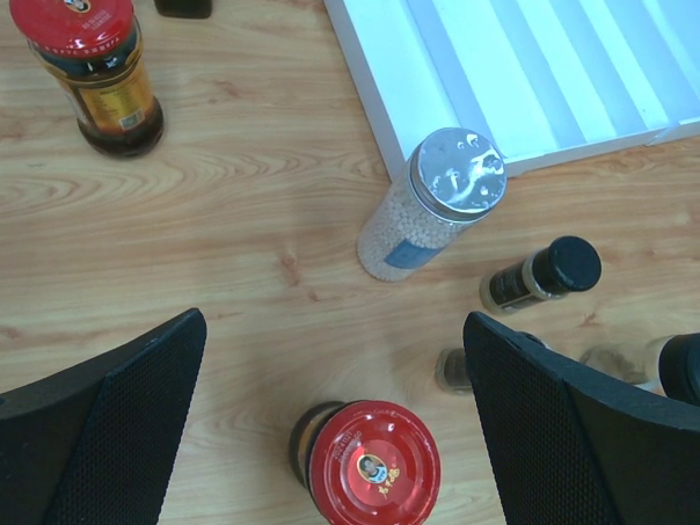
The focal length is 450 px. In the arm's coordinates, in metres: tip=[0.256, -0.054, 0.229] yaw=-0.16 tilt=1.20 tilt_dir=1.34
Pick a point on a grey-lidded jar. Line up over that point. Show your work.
Grey-lidded jar: at (451, 181)
Spot straight below the gripper: (286, 377)
Error right in the picture ~ 0.080 m
Error up in the picture ~ 0.099 m
Picture right, in the arm's axes = (cos(yaw), sin(yaw)) = (cos(-0.16), sin(-0.16)) = (0.987, -0.159)
Picture up, in the arm's axes = (-sin(yaw), cos(yaw)) = (0.159, 0.987)
Move = error right * picture right + error up * picture up = 0.080 * (0.987, -0.159) + 0.099 * (0.159, 0.987) = (0.095, 0.085) m
Goal = tip + move = (0.256, -0.054) + (0.095, 0.085) = (0.351, 0.031) m
Distance to move = sqrt(0.095**2 + 0.085**2) = 0.127 m
Lined up before the move (within 0.02 m)? 0.127 >= 0.02, so no
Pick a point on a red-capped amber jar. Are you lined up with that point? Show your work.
Red-capped amber jar: at (78, 23)
Spot straight below the gripper: (286, 377)
Error right in the picture ~ -0.138 m
Error up in the picture ~ 0.184 m
Picture right, in the arm's axes = (cos(yaw), sin(yaw)) = (cos(-0.16), sin(-0.16)) = (0.987, -0.159)
Picture up, in the arm's axes = (-sin(yaw), cos(yaw)) = (0.159, 0.987)
Move = error right * picture right + error up * picture up = -0.138 * (0.987, -0.159) + 0.184 * (0.159, 0.987) = (-0.107, 0.204) m
Goal = tip + move = (0.256, -0.054) + (-0.107, 0.204) = (0.149, 0.150) m
Distance to move = sqrt((-0.107)**2 + 0.204**2) = 0.230 m
Lined up (within 0.02 m)? 0.230 >= 0.02, so no
